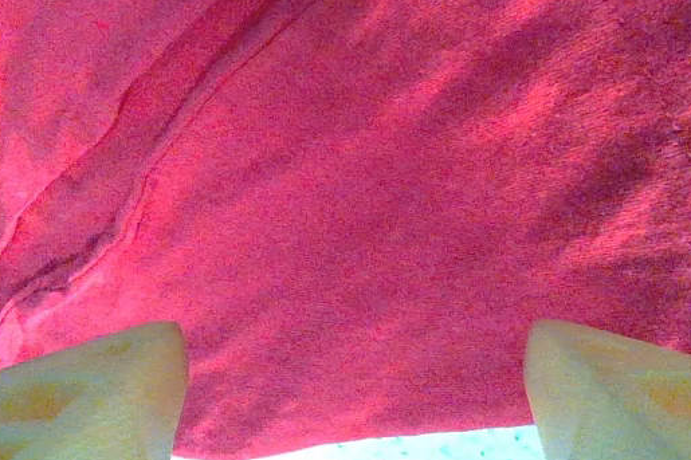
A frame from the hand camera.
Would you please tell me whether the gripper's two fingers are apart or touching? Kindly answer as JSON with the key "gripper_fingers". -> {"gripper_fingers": "apart"}
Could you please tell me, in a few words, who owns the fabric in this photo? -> I can't tell from the photo.
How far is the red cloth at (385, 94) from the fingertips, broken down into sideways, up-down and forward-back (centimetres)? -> right by 0.7 centimetres, up by 3.1 centimetres, forward by 4.4 centimetres
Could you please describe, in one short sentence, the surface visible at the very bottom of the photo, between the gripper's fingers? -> It is a very pale, bright surface with small teal specks.
